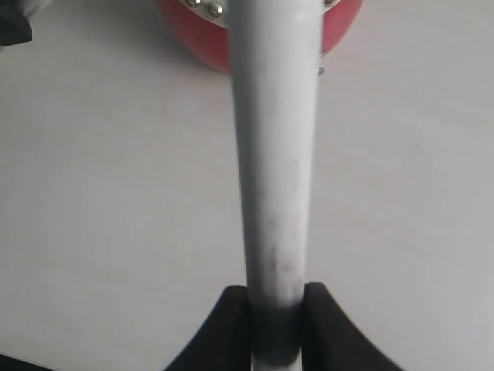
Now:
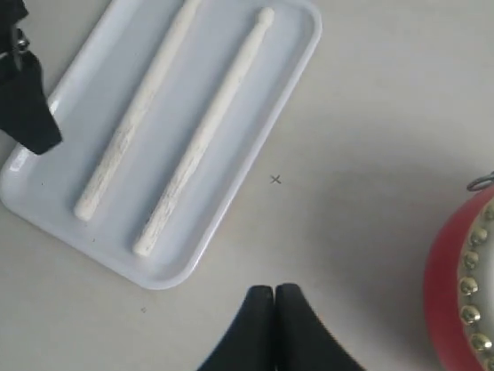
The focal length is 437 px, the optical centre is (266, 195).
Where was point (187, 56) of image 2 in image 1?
out of view
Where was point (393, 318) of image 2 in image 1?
[156, 34]
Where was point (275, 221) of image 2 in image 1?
out of view
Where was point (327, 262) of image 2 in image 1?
out of view
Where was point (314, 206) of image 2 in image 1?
out of view
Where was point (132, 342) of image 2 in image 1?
out of view
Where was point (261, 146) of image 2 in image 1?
out of view
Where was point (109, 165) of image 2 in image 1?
out of view
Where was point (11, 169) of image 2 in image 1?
out of view
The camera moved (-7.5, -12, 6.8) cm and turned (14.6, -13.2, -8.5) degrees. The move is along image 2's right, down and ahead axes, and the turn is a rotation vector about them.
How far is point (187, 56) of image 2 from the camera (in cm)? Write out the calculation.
In image 1: out of view, so can't triangulate
Depth ≈ 38.0 cm
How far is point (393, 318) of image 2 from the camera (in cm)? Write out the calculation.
In image 1: (156, 34)
Lens distortion: small
With the camera's turn undone = (156, 34) rotated by (-14.6, 13.2, 8.5) degrees = (277, 148)
Disparity in y = 148 − 318 = -170 px
Pixels from centre = 148 − 195 = -47 px
Depth = (focal length × move down − pixels from centre × move ahead) / disparity = (437 × (-12) − (-47) × 6.8) / (-170) = (-5244 − (-319.6)) / (-170) = -4924.4 / (-170) = 29.0 cm
